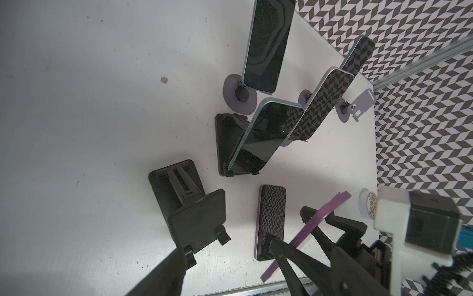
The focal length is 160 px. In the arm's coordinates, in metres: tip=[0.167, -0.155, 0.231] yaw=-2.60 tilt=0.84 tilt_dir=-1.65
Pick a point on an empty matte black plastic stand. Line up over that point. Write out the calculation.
Empty matte black plastic stand: at (189, 213)
Going straight down, the gripper lands at: (195, 224)
Offset right in the image ~ -0.011 m
Offset up in the image ~ 0.013 m
Image right, in the arm's axes = (cos(yaw), sin(yaw)) = (cos(-2.60), sin(-2.60)) = (-0.857, -0.516)
Image up, in the arm's axes = (-sin(yaw), cos(yaw)) = (0.516, -0.857)
Move = offset right * image right + offset up * image up = -0.011 * (-0.857, -0.516) + 0.013 * (0.516, -0.857) = (0.016, -0.005) m
Target = tip + move = (0.167, -0.155) + (0.016, -0.005) = (0.183, -0.160) m
Length of the move = sqrt(0.016**2 + (-0.005)**2) = 0.017 m
Already lined up (within 0.02 m)? 0.017 < 0.02, so yes
